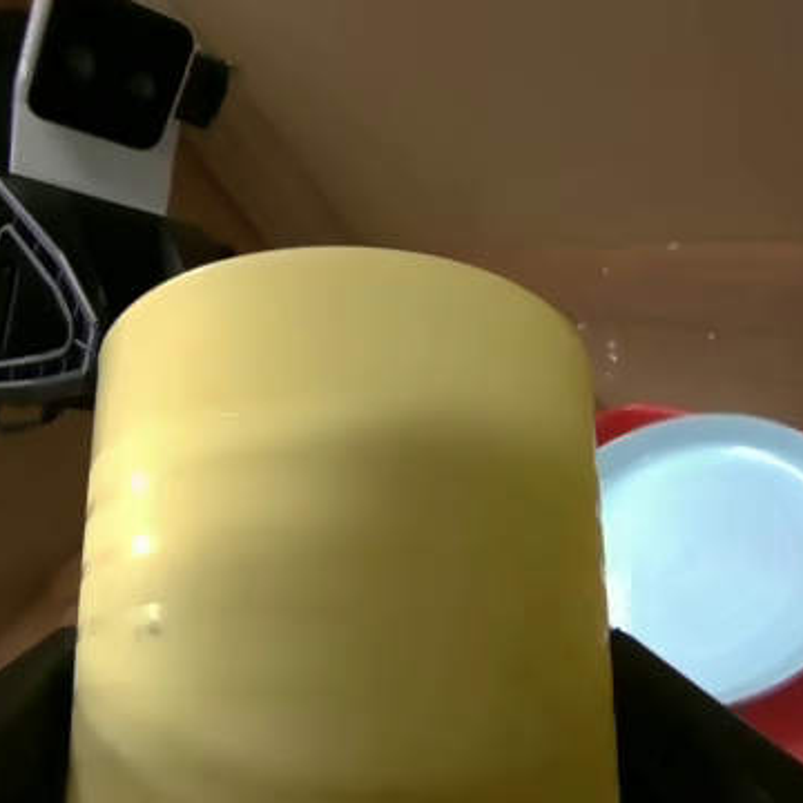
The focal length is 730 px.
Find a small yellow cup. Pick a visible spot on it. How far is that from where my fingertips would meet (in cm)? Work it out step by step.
Where the fingertips would meet: at (337, 664), depth ≈ 9.5 cm
Small yellow cup: at (342, 623), depth ≈ 6.6 cm
Forward = object depth - fingertip depth = 6.6 - 9.5 = -2.9 cm
Right of the fingertips ≈ 0.1 cm
Down from the fingertips ≈ -1.4 cm
Straight-line distance = √(forward² + right² + down²) = √((-2.9)² + 0.1² + (-1.4)²) = 3.2 cm
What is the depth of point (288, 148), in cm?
94.8
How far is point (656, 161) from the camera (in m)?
0.552
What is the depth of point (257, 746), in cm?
6.4
